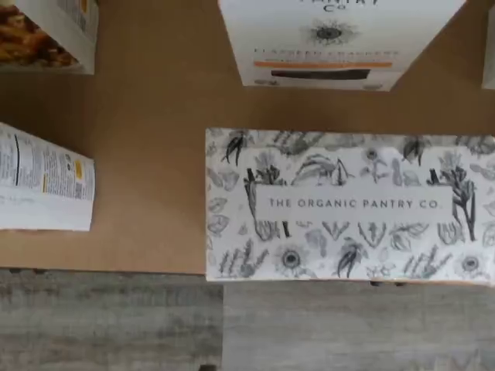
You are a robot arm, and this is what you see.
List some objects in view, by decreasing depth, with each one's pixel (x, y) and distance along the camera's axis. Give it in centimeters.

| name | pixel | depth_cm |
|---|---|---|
| food package | [60, 35] | 32.3 |
| food package | [44, 185] | 29.1 |
| food package | [368, 45] | 28.2 |
| food package | [280, 205] | 18.9 |

